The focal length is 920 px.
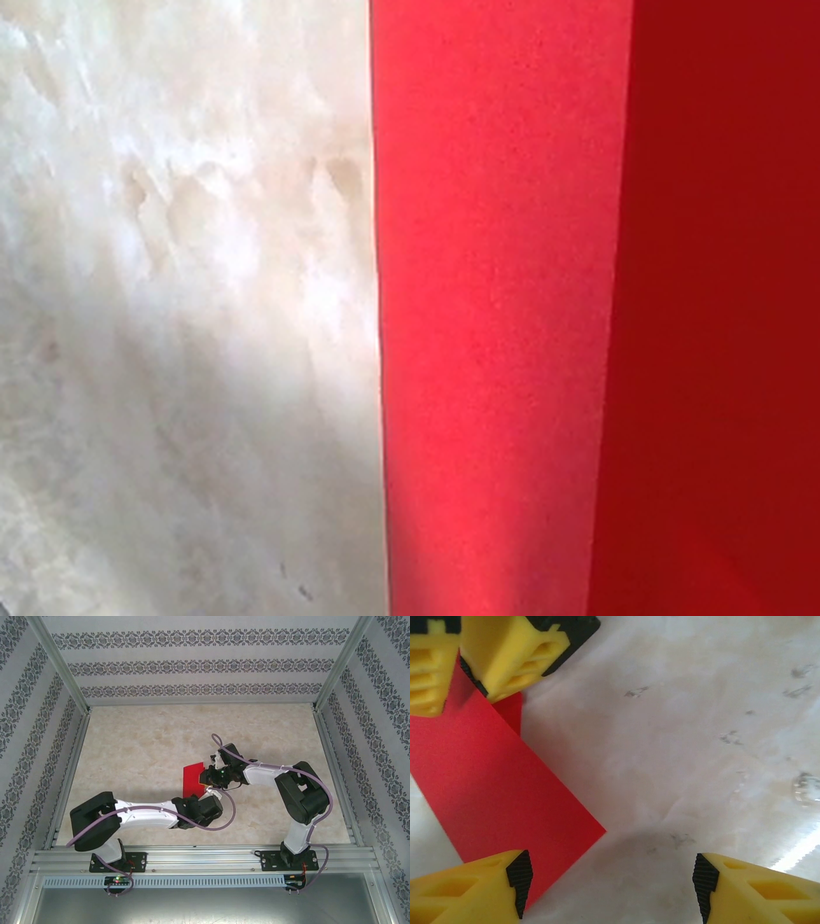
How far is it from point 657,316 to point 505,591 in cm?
3.8

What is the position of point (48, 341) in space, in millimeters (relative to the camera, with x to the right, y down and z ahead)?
(-128, 13, 336)

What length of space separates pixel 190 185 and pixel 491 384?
14.1cm

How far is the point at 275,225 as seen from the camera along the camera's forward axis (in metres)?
0.191

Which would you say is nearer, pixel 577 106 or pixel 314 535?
pixel 577 106

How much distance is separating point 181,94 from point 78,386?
0.470 feet

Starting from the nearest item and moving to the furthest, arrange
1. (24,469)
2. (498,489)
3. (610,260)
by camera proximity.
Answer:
(610,260) < (498,489) < (24,469)

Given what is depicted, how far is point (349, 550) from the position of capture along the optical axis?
0.194m

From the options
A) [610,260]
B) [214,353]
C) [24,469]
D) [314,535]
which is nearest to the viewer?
[610,260]

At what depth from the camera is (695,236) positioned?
72 mm

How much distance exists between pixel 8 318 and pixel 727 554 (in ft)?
1.127

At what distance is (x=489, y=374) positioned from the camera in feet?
0.306

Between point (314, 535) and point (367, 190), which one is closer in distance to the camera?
point (367, 190)

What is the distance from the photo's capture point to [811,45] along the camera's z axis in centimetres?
7.1

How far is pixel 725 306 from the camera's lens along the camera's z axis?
0.076 metres

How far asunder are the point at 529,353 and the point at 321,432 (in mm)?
115

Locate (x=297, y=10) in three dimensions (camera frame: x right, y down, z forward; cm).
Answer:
(-2.0, -5.2, 16.9)

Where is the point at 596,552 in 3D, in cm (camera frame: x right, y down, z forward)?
(1.6, 2.1, 7.8)

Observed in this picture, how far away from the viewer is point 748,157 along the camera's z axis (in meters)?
0.072

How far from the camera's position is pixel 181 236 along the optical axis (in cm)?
22.8

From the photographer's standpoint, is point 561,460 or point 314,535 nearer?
point 561,460

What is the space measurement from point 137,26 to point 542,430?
0.175 meters

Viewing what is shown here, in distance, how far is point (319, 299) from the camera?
183mm
